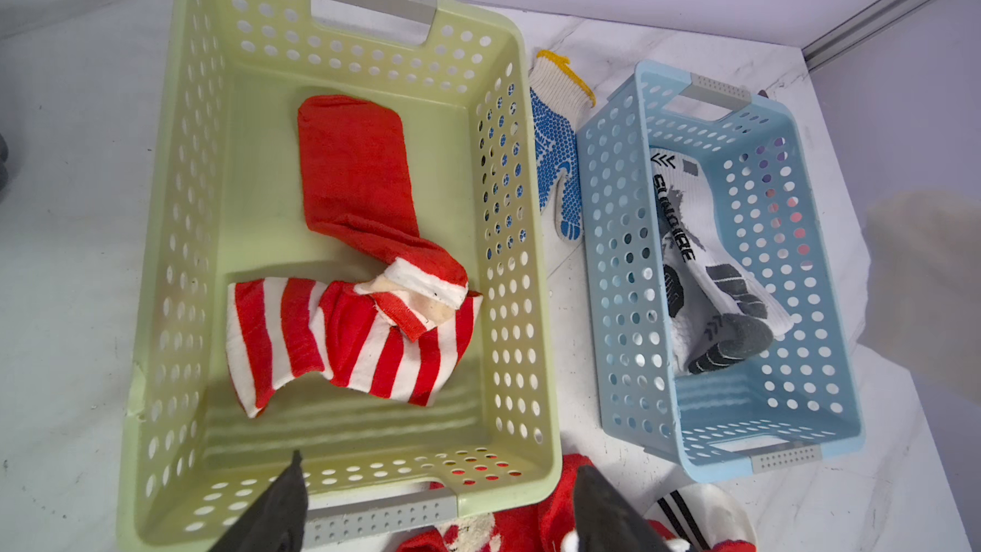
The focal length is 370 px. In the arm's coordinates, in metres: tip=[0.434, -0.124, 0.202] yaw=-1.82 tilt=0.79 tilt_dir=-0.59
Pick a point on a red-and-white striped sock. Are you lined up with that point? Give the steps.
Red-and-white striped sock: pixel (302, 326)
Going straight down, the gripper lands at: (365, 422)
Error right in the image ≈ -0.045 m
Error up in the image ≈ 0.054 m
Image right, in the arm's axes = (cos(yaw), sin(yaw)) = (cos(-1.82), sin(-1.82)) = (-0.247, -0.969)
Image up, in the arm's axes = (-sin(yaw), cos(yaw)) = (0.969, -0.247)
Move = error right * image right + error up * image up = -0.045 * (-0.247, -0.969) + 0.054 * (0.969, -0.247) = (0.063, 0.030) m
Goal = tip + move = (0.434, -0.124) + (0.063, 0.030) = (0.497, -0.094) m
Distance to move = sqrt(0.063^2 + 0.030^2) = 0.070 m
Lined up (within 0.02 m)? 0.070 >= 0.02, so no
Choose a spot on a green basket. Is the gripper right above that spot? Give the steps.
Green basket: pixel (254, 56)
Going straight down, the gripper lands at: (365, 422)
Error right in the image ≈ -0.095 m
Error up in the image ≈ 0.238 m
Image right, in the arm's axes = (cos(yaw), sin(yaw)) = (cos(-1.82), sin(-1.82)) = (-0.247, -0.969)
Image up, in the arm's axes = (-sin(yaw), cos(yaw)) = (0.969, -0.247)
Move = error right * image right + error up * image up = -0.095 * (-0.247, -0.969) + 0.238 * (0.969, -0.247) = (0.254, 0.033) m
Goal = tip + move = (0.434, -0.124) + (0.254, 0.033) = (0.688, -0.091) m
Distance to move = sqrt(0.254^2 + 0.033^2) = 0.256 m
Lined up (within 0.02 m)? 0.256 >= 0.02, so no
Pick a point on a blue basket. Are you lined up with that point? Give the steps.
Blue basket: pixel (770, 413)
Going straight down, the gripper lands at: (365, 422)
Error right in the image ≈ 0.392 m
Error up in the image ≈ -0.004 m
Image right, in the arm's axes = (cos(yaw), sin(yaw)) = (cos(-1.82), sin(-1.82)) = (-0.247, -0.969)
Image up, in the arm's axes = (-sin(yaw), cos(yaw)) = (0.969, -0.247)
Move = error right * image right + error up * image up = 0.392 * (-0.247, -0.969) + (-0.004) * (0.969, -0.247) = (-0.101, -0.379) m
Goal = tip + move = (0.434, -0.124) + (-0.101, -0.379) = (0.333, -0.503) m
Distance to move = sqrt((-0.101)^2 + (-0.379)^2) = 0.392 m
Lined up (within 0.02 m)? 0.392 >= 0.02, so no
